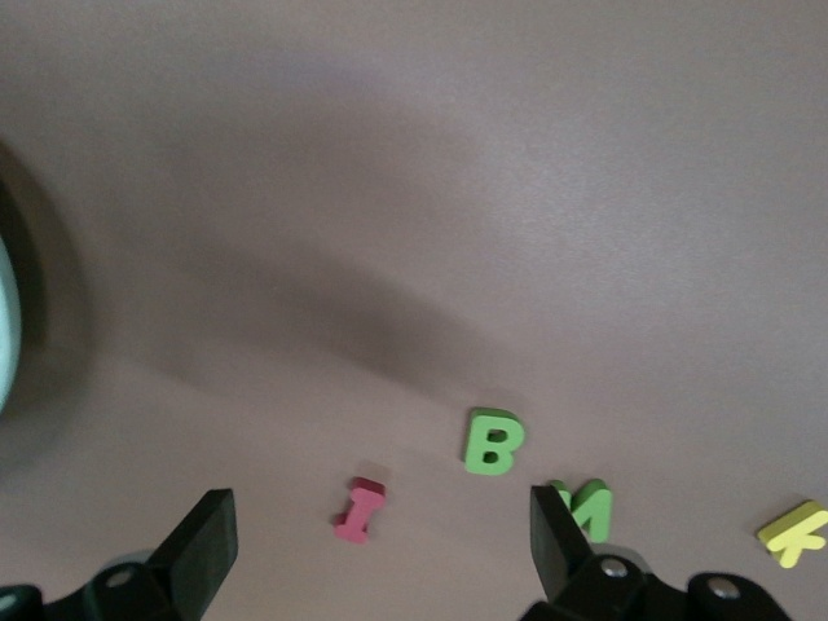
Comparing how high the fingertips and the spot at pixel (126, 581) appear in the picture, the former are higher.
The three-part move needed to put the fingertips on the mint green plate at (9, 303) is 150 mm left, 59 mm up and 41 mm forward.
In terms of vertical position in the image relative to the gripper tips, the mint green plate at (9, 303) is further up.
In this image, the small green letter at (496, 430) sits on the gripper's right.
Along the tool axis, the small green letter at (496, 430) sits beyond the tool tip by 75 mm.
